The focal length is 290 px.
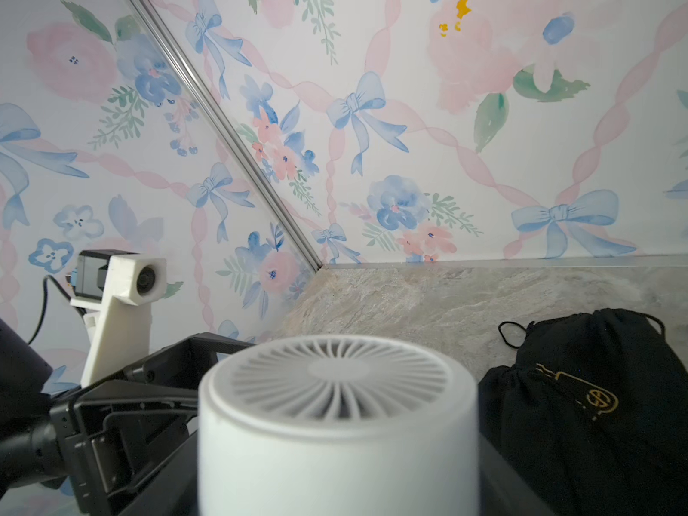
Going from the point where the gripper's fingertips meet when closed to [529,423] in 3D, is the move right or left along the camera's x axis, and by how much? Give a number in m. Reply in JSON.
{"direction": "right", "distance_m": 0.205}

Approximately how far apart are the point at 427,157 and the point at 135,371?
518 mm

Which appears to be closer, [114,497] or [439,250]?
[114,497]

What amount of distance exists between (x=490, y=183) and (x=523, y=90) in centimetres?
13.8

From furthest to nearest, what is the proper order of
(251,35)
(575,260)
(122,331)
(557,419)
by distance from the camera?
(251,35)
(575,260)
(557,419)
(122,331)

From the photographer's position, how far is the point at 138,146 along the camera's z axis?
2.272 ft

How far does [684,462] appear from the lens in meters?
0.248

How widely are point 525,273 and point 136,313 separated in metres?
0.611

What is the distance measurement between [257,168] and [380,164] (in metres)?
0.439

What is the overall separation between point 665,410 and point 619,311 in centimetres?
10.9

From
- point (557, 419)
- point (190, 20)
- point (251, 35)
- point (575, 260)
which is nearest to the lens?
point (557, 419)

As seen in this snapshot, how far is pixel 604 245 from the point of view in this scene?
45.8 centimetres

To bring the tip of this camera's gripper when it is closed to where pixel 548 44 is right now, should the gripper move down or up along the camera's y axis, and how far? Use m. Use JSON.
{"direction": "up", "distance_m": 0.297}

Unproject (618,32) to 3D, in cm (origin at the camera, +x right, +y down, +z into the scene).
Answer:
(30.5, -23.4, 32.4)

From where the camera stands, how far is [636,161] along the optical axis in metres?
0.379

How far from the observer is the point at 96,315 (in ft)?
0.626

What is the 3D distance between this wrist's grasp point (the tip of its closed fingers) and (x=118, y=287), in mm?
179

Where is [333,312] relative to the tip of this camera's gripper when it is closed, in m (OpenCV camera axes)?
(-0.029, 0.090, 0.701)

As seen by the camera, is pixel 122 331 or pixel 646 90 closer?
pixel 122 331

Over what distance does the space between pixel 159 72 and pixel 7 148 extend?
35.5 cm

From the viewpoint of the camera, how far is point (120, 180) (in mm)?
663

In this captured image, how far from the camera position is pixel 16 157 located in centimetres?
54.7

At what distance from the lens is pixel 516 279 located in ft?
1.865

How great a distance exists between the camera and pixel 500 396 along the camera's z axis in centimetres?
36.5

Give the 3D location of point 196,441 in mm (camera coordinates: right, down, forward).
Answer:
(-43, 49, 83)

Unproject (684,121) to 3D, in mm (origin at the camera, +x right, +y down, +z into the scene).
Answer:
(393, -146, 337)

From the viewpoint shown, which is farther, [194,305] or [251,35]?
[194,305]
